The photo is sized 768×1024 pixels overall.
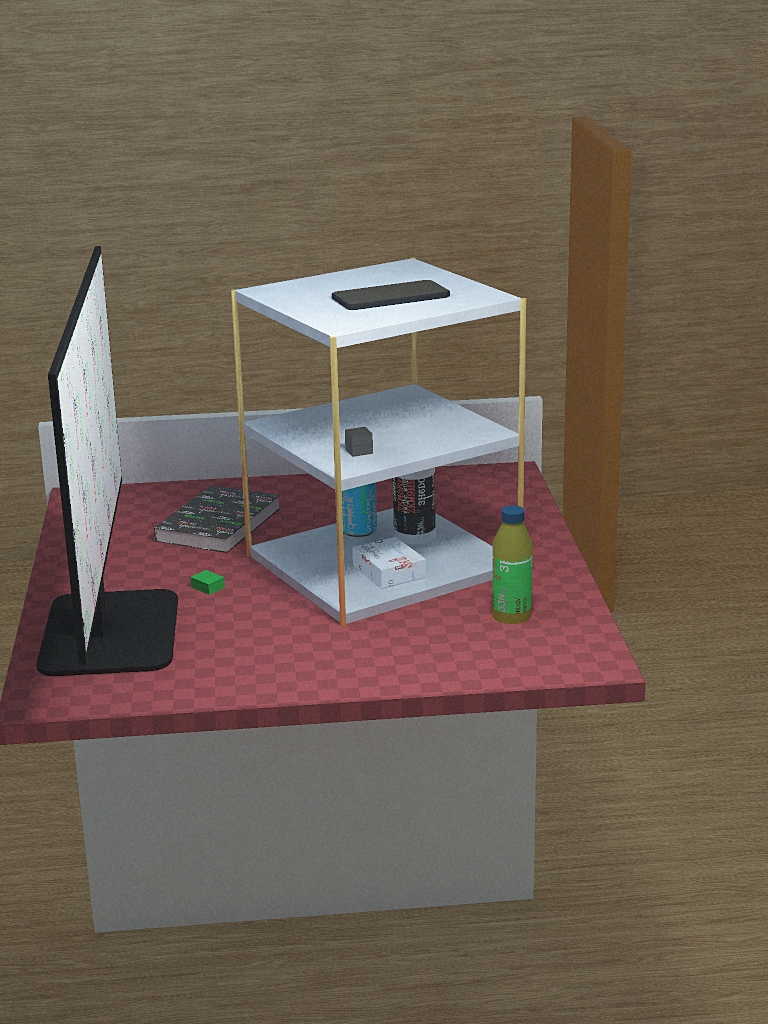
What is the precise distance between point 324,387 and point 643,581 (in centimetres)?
100.6

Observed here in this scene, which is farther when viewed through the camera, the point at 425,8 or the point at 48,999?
the point at 425,8

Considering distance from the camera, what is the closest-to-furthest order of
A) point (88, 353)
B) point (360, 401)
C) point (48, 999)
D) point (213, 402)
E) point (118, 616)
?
1. point (88, 353)
2. point (118, 616)
3. point (360, 401)
4. point (48, 999)
5. point (213, 402)

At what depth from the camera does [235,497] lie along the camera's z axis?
2.49 m

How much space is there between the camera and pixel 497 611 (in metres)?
2.14

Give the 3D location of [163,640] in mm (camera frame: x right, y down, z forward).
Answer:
(-283, 165, 2090)

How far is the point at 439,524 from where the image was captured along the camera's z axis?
7.877 feet

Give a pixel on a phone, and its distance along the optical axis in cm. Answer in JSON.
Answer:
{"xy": [390, 294], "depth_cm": 212.7}

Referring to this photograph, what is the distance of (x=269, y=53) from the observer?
4063 mm

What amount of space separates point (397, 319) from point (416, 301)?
0.08m

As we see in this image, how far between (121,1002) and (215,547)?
90.6cm

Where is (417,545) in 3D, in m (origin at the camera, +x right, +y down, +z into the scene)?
(0.048, 0.048, 2.333)

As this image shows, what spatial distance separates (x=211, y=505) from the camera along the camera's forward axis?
246.6 centimetres

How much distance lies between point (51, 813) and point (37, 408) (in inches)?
52.97

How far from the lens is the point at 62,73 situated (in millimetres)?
3979

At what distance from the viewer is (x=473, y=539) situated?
2349mm

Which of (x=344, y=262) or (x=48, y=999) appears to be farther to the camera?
(x=344, y=262)

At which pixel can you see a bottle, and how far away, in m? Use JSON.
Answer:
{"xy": [512, 568], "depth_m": 2.102}

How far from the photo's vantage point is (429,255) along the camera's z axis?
14.270 ft
